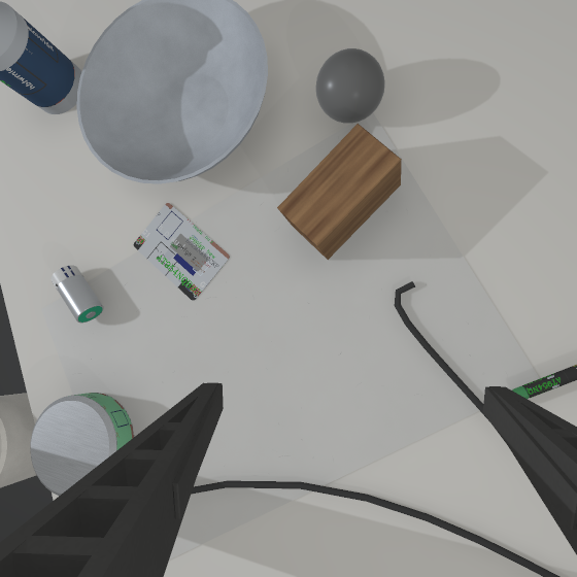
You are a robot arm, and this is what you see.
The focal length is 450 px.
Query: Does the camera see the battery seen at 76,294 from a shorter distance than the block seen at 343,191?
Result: No
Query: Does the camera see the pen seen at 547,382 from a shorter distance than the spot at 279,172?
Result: Yes
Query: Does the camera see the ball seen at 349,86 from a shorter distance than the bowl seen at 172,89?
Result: Yes
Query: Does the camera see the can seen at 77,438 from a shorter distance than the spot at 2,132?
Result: Yes
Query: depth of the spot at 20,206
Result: The camera is 47.3cm from the spot at 20,206.
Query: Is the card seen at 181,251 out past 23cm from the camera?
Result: Yes
